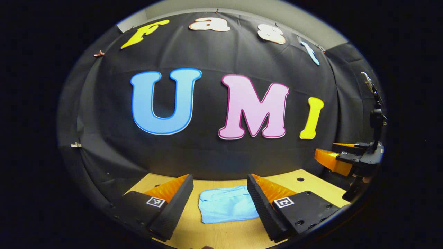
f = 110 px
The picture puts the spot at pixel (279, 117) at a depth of 50.2 cm.
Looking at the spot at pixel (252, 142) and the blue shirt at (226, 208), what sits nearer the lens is the blue shirt at (226, 208).
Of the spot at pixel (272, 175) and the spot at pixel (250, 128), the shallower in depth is the spot at pixel (250, 128).
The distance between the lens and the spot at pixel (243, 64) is 43.1 cm.
